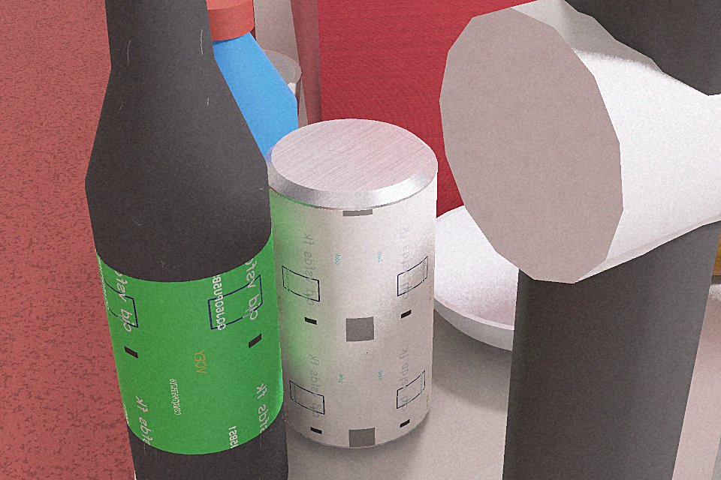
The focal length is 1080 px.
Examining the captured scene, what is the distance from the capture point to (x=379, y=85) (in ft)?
1.685

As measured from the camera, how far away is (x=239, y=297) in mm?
357

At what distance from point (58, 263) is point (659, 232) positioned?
155.4cm

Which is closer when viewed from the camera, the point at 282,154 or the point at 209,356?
the point at 209,356

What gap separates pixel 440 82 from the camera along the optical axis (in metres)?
0.516

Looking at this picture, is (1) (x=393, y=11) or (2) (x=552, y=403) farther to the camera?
(1) (x=393, y=11)

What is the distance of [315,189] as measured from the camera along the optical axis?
1.243 ft

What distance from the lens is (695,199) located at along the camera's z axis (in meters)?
0.247

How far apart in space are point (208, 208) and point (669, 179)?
5.93 inches

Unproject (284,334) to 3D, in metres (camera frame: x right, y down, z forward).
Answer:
(-0.030, 0.037, 0.422)

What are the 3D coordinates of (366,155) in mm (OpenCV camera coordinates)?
(2, -31, 399)

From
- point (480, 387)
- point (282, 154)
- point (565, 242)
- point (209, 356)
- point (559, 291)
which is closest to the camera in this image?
point (565, 242)

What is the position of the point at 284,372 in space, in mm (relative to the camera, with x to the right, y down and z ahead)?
(-31, 54, 435)

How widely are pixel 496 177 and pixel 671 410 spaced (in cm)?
8.8

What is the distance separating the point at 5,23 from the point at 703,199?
2561mm

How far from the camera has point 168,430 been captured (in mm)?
380

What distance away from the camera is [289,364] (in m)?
0.428

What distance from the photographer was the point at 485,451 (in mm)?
440

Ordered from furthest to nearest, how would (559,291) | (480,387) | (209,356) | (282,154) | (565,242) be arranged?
(480,387) > (282,154) > (209,356) > (559,291) > (565,242)

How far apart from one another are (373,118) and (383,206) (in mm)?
152

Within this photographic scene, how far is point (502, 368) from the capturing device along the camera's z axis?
1.589ft

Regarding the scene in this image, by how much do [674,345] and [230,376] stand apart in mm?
155

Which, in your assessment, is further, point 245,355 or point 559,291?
point 245,355
